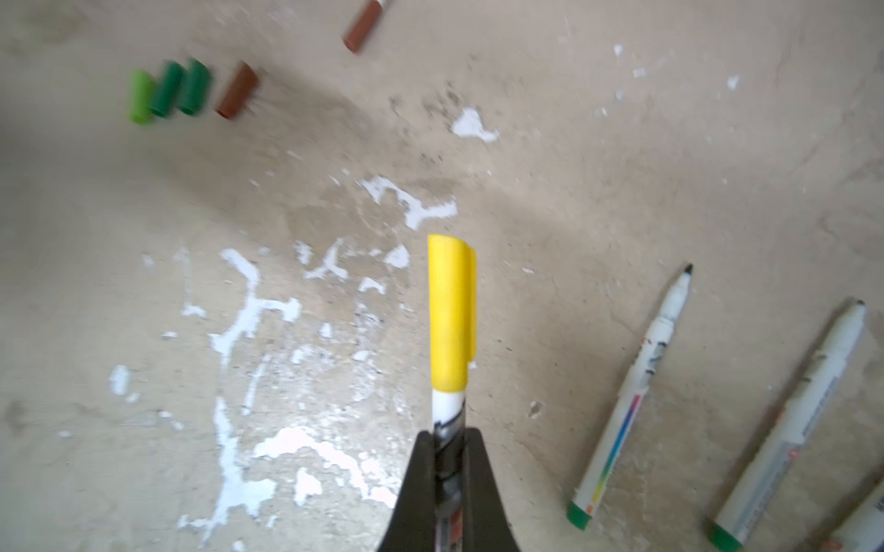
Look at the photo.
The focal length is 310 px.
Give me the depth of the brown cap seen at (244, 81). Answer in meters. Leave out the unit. 0.236
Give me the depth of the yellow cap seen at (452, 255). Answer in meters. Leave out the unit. 0.086
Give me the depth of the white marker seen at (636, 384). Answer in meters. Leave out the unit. 0.151
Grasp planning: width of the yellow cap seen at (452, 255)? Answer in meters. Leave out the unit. 0.013
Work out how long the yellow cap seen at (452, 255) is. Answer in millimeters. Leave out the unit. 41
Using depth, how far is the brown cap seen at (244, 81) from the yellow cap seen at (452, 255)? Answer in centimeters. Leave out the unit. 25.2
